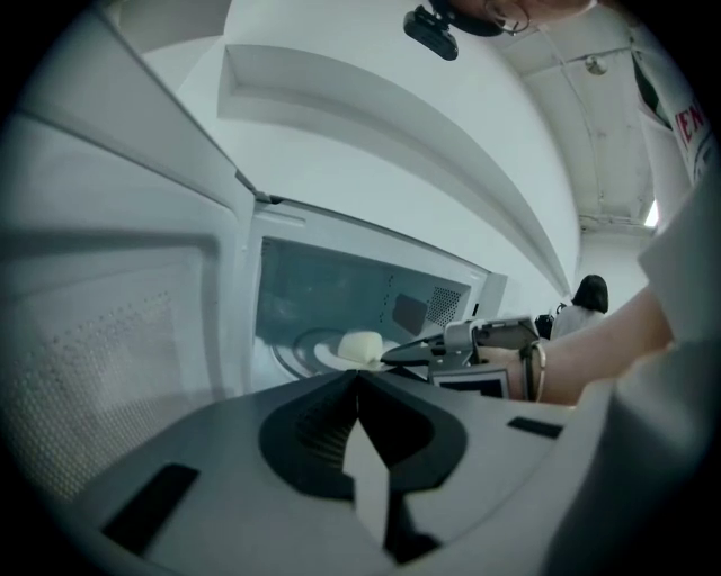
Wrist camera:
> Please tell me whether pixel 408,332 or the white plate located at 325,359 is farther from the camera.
I'd go with pixel 408,332.
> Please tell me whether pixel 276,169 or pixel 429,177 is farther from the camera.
I'd go with pixel 429,177.
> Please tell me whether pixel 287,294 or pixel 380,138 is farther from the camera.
I'd go with pixel 380,138.
